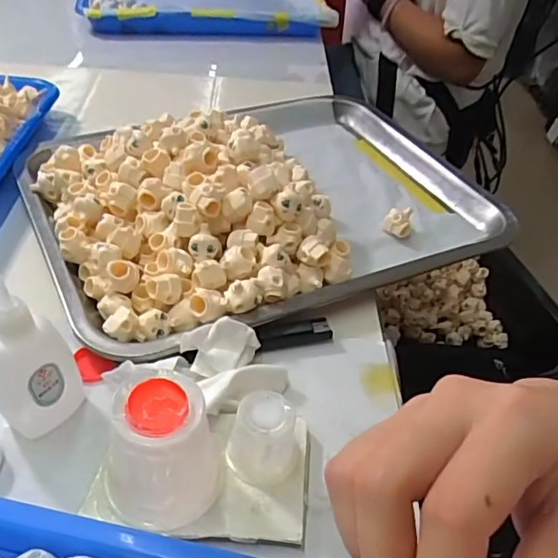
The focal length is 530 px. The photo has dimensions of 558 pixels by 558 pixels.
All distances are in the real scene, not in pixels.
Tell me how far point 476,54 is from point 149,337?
0.766 m

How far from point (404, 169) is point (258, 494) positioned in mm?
363

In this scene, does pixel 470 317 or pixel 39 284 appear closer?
pixel 39 284

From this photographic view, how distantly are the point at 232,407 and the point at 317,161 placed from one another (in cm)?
29.9

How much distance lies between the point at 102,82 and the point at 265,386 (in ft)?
1.472

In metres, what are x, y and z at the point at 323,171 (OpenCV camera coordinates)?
(0.039, -0.094, 0.501)

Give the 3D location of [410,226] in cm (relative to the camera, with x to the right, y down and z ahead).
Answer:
(10.4, -3.9, 44.1)

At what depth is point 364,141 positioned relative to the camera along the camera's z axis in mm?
555

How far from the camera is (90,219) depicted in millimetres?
367

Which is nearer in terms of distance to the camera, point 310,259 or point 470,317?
point 310,259

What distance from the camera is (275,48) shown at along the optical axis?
2.441 feet

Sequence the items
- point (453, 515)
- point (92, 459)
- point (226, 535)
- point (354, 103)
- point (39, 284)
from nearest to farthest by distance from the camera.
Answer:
point (453, 515) → point (226, 535) → point (92, 459) → point (39, 284) → point (354, 103)

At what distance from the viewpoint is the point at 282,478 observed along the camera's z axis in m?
0.258

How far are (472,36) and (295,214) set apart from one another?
2.084 feet

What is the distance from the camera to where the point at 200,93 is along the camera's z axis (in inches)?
24.70

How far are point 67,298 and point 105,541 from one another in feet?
0.531

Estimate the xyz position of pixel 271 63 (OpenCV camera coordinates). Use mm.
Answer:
(-13, -281, 743)

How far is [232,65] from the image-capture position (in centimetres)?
73.9

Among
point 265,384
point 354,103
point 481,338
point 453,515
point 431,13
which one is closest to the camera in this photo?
point 453,515

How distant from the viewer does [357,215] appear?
0.455m

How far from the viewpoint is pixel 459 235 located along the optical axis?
44.5 centimetres

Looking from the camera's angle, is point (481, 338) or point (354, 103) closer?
point (354, 103)

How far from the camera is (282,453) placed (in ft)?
0.878
